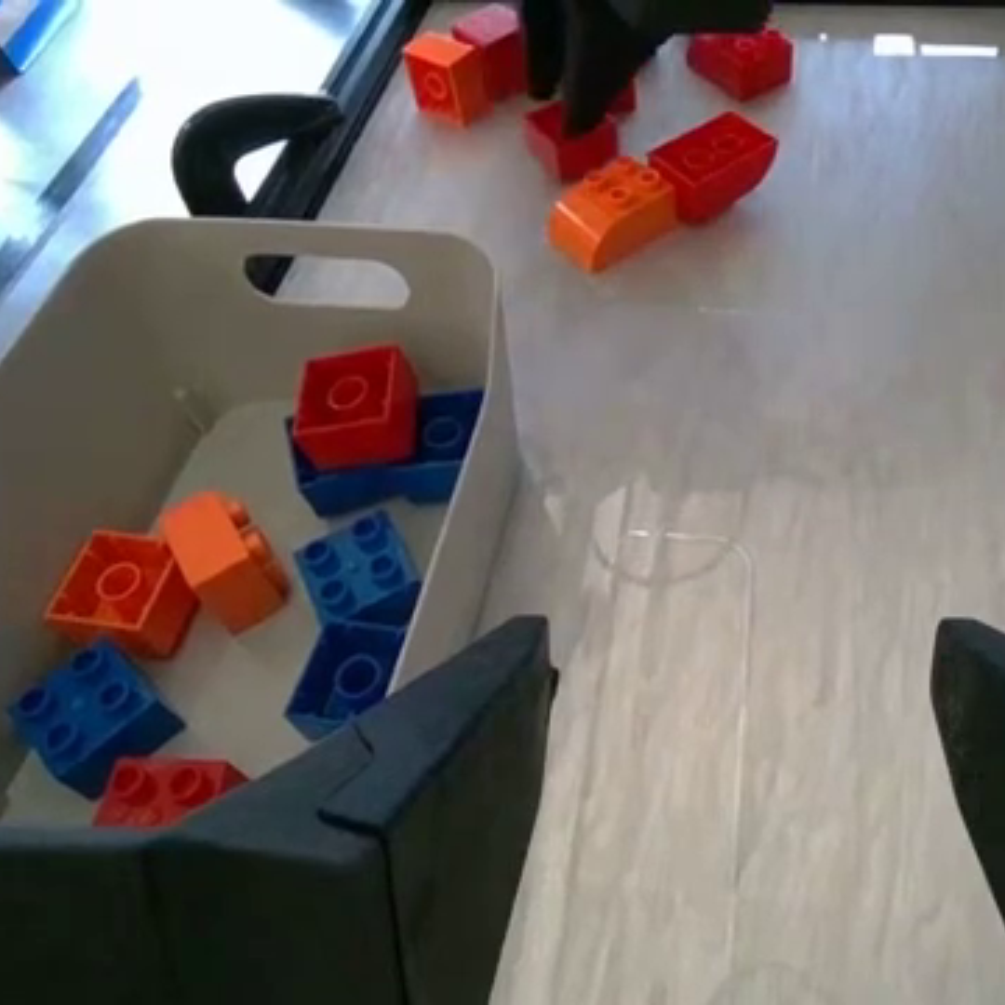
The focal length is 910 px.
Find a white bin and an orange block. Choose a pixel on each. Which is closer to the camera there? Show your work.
White bin: pixel (135, 400), depth ≈ 30.4 cm
Orange block: pixel (221, 548), depth ≈ 27.1 cm
Compare the depths: 27.1 < 30.4
Answer: orange block
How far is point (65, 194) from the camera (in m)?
1.929
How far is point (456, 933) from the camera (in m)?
0.074
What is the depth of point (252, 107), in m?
0.405
